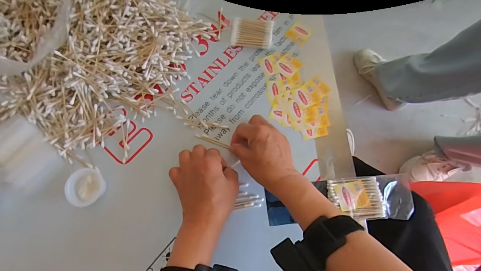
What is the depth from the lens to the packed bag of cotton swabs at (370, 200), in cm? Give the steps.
Opposite edges: (328, 199), (411, 192)
Physical size across the line of sight ~ 12.5 cm
Apparent size = sqrt((411 - 328)**2 + (199 - 192)**2) = 83 px
Focal length ~ 240 px
Depth = focal length * physical size / apparent size = 240 * 12.5 / 83 = 36.1 cm
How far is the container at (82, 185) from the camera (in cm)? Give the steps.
Opposite edges: (64, 187), (106, 187)
Physical size across the line of sight ~ 6.3 cm
Apparent size = 106 - 64 = 42 px
Depth = focal length * physical size / apparent size = 240 * 6.3 / 42 = 36.0 cm
